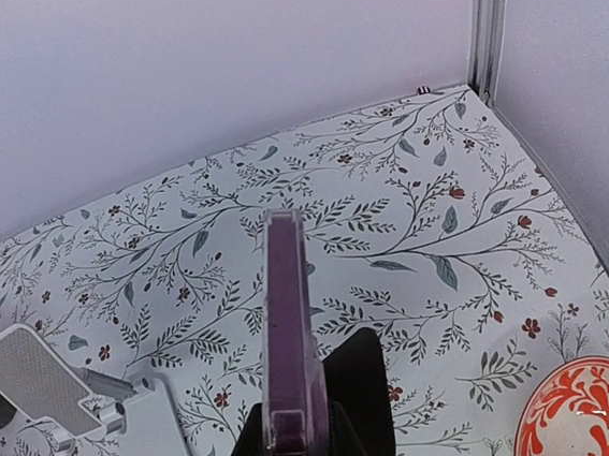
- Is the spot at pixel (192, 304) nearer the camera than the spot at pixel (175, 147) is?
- Yes.
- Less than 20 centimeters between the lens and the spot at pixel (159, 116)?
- No.
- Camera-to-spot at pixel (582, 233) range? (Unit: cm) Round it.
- Approx. 29 centimeters.
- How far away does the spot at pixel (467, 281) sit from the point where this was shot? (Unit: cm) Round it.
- Approx. 29 centimeters.
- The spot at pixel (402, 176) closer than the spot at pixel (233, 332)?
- No.
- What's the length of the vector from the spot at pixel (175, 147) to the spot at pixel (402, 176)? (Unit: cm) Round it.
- Approx. 28 centimeters.
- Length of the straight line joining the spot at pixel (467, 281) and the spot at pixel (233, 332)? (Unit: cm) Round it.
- Approx. 21 centimeters.
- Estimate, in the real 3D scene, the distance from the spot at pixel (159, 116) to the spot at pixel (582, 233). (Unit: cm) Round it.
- Approx. 48 centimeters.
